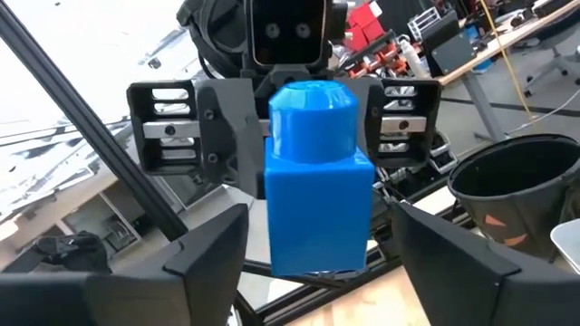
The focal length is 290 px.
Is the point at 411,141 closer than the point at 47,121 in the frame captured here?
Yes

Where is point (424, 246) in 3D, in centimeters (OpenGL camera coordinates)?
(3.8, -2.3, -8.3)

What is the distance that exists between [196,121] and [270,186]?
10.7cm

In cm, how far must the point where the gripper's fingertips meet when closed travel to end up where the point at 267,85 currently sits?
10.1

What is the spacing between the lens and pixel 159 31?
3.77 meters

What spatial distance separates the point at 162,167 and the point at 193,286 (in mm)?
137

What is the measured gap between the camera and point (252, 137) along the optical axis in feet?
0.41

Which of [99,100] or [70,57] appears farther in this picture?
[99,100]

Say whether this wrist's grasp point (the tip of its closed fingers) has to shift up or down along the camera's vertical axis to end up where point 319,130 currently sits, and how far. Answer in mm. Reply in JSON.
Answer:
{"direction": "up", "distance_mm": 28}

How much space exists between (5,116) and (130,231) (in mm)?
2626

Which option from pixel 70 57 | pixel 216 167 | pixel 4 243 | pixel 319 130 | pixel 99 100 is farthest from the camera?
pixel 4 243

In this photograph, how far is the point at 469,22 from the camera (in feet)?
8.01

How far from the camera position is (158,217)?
0.58 m

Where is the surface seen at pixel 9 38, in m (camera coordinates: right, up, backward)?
(-0.478, 0.214, -0.493)

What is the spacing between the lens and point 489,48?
1.88 metres

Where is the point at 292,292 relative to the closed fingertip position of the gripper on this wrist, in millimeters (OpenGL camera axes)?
(-8, -285, -582)

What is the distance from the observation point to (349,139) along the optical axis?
86 mm

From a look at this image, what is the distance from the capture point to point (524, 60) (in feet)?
10.88

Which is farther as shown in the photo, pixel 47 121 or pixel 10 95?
pixel 47 121

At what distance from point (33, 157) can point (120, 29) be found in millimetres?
2083

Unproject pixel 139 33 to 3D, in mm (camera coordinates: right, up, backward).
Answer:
(-1909, 1654, -3639)

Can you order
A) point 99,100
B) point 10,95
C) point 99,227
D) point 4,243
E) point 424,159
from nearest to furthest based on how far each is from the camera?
point 424,159 < point 10,95 < point 99,100 < point 4,243 < point 99,227

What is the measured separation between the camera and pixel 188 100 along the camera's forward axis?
0.18m

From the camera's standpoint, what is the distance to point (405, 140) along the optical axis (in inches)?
7.78

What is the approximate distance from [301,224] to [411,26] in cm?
451.6

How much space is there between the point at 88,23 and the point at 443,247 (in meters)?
4.15

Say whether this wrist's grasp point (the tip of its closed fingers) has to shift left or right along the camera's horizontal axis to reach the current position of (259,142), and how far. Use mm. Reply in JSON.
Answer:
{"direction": "left", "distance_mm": 24}
